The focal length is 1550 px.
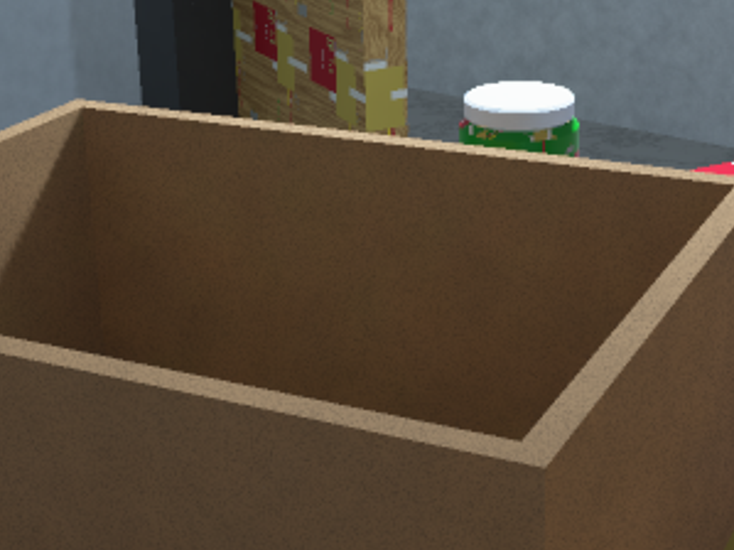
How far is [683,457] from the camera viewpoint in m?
0.645

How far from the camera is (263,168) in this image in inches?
33.02

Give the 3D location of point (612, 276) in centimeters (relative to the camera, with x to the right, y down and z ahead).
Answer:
(12.1, 0.1, 76.7)

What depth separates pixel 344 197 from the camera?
0.822 meters

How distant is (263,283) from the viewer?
34.09 inches

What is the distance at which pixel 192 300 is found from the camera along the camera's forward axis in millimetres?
893

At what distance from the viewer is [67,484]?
1.894 ft

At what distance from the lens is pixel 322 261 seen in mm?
842

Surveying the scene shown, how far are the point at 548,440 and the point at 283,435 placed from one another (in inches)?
3.53

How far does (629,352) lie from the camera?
555mm

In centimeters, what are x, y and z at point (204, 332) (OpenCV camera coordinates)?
(-9.4, 3.3, 89.7)

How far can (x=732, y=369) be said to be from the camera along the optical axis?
2.327ft

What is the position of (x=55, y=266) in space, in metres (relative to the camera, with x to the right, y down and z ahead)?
(-0.177, -0.005, 0.881)
